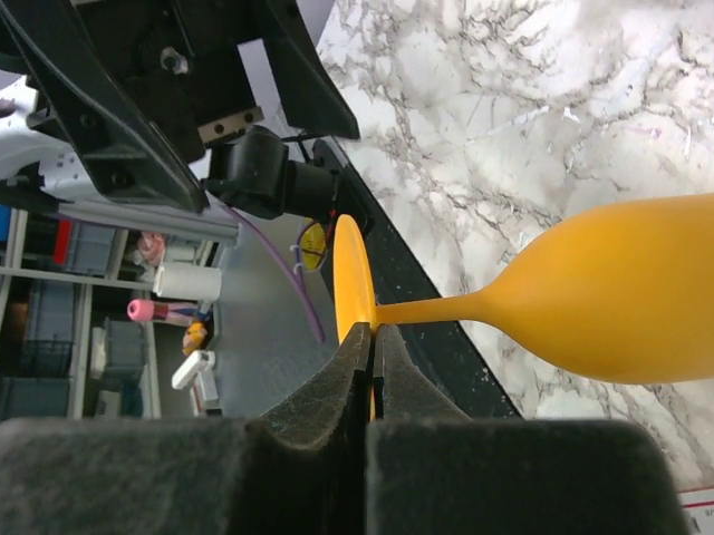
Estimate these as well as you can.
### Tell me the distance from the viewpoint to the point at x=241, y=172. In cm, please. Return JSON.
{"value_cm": 50.2}

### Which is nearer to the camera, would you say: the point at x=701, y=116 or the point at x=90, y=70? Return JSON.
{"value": "point at x=90, y=70"}

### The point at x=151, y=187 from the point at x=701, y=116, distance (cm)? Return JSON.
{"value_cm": 29.3}

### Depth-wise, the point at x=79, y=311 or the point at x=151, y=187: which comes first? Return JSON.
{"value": "point at x=151, y=187"}

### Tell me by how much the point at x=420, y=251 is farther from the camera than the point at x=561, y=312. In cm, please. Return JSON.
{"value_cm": 27.9}

